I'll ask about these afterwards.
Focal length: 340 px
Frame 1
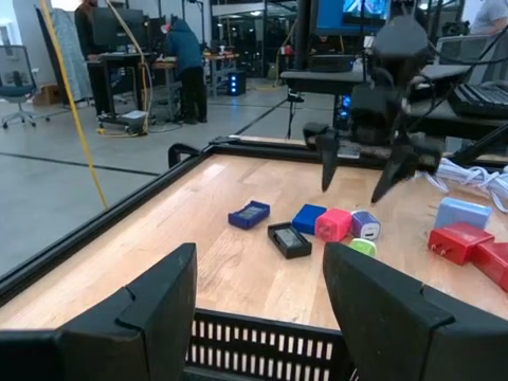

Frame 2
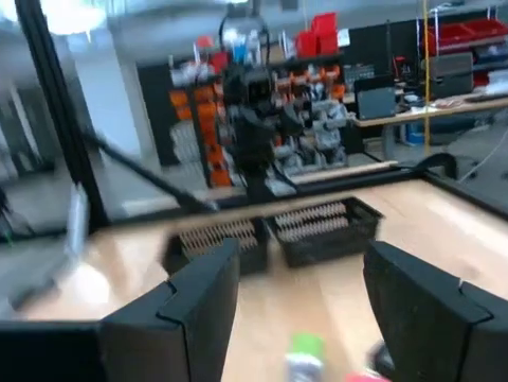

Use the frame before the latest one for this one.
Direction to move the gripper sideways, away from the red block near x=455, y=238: left.
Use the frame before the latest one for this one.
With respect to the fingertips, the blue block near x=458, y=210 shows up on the right side of the frame.
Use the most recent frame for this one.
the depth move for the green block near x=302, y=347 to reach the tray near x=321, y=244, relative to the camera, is farther
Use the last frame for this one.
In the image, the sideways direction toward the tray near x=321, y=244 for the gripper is right.
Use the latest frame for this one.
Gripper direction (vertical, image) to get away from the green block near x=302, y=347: up.
